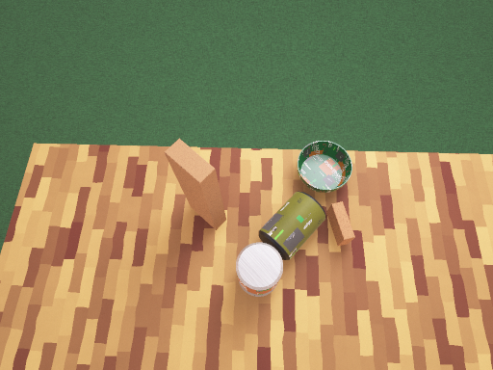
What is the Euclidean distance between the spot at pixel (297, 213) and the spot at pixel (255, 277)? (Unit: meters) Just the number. 0.140
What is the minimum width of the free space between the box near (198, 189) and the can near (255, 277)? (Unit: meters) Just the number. 0.080
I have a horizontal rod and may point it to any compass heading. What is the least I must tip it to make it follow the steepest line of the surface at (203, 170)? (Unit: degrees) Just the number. 1
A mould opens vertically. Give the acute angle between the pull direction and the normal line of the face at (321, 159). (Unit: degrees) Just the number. 2
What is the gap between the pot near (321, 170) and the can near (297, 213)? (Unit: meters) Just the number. 0.026
